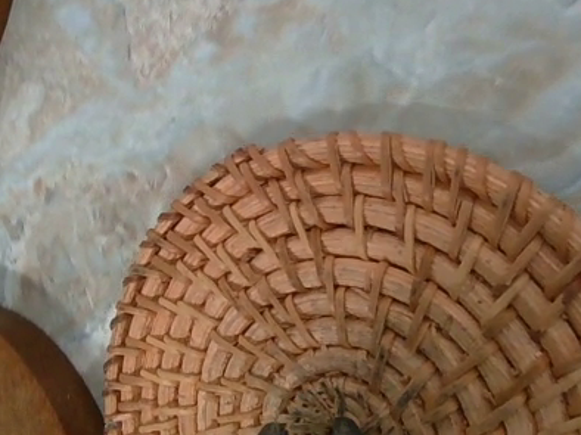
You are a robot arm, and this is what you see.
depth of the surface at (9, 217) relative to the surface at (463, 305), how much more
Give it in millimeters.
64 mm

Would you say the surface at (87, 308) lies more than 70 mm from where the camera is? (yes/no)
yes

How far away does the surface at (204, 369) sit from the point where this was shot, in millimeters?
108 mm

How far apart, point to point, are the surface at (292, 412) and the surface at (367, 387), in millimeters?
16 mm

